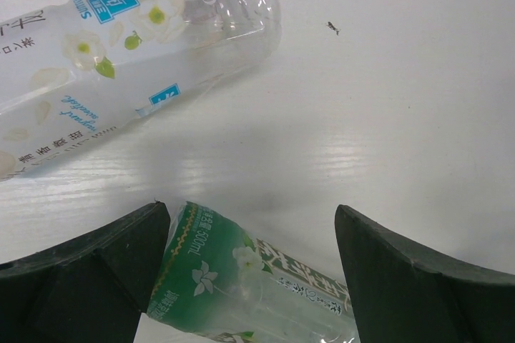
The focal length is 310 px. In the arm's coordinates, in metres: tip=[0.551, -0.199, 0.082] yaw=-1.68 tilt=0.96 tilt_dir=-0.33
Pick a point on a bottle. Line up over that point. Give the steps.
Bottle: at (71, 69)
Spot straight below the gripper: (224, 202)
Offset right in the image ≈ -0.079 m
Offset up in the image ≈ 0.061 m
Image right, in the arm's axes = (cos(yaw), sin(yaw)) = (cos(-1.68), sin(-1.68)) = (-0.109, -0.994)
Image up, in the arm's axes = (-sin(yaw), cos(yaw)) = (0.994, -0.109)
Move = offset right · image right + offset up · image up = -0.079 · (-0.109, -0.994) + 0.061 · (0.994, -0.109) = (0.069, 0.072) m
Goal = tip + move = (0.551, -0.199) + (0.069, 0.072) = (0.620, -0.127) m
Length of the move = √(0.069² + 0.072²) = 0.100 m
Already lined up (within 0.02 m)? 0.100 ≥ 0.02, so no
